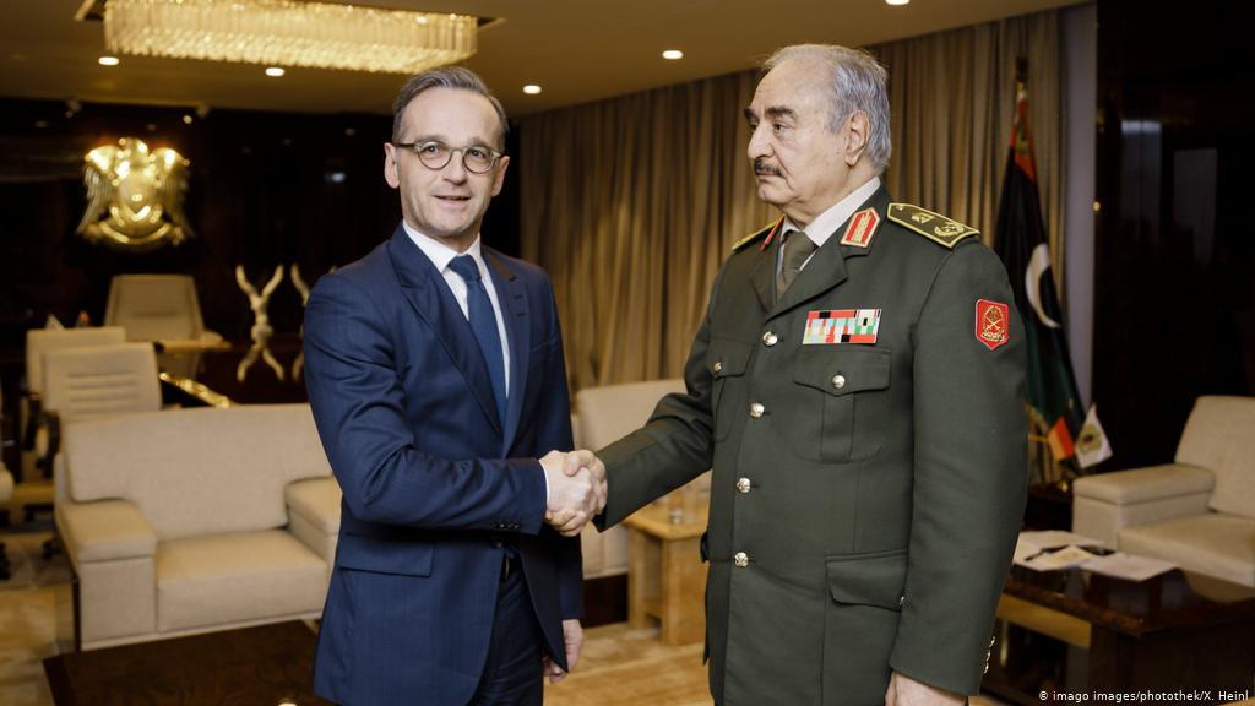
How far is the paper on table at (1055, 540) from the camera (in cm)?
419.9
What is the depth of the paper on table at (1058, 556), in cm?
392.4
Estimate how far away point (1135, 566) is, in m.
3.842
